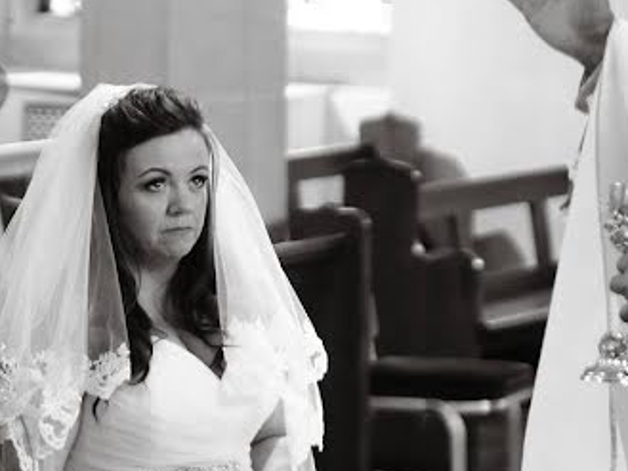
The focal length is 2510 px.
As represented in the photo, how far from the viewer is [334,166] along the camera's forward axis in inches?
411

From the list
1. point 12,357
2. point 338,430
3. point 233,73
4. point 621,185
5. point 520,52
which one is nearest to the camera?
point 621,185

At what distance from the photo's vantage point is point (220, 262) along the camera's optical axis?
412 centimetres

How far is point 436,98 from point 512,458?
11.4ft

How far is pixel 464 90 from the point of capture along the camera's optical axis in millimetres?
11111

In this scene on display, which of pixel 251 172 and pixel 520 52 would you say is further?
pixel 520 52

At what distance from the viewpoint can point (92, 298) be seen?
3.98 meters

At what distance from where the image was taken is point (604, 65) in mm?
3173

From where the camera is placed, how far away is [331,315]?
6182 millimetres

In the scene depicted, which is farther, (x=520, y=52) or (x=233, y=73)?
(x=520, y=52)

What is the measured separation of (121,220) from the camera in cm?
400

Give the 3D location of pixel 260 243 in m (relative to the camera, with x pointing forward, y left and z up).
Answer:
(4.20, 0.09, -0.01)

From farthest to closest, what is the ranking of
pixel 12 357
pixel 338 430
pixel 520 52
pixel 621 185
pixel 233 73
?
pixel 520 52 → pixel 233 73 → pixel 338 430 → pixel 12 357 → pixel 621 185

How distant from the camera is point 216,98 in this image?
8457 millimetres

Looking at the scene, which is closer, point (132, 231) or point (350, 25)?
point (132, 231)

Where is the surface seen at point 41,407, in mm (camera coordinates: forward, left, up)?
(3864, 421, -265)

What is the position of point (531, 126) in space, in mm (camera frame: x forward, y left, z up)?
(10938, -949, 474)

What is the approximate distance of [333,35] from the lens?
12.0m

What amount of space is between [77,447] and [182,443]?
167 mm

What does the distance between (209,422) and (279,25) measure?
4790 millimetres

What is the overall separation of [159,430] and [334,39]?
8.15m

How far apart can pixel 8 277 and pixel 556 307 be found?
1.12m

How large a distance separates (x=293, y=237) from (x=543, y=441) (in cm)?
439
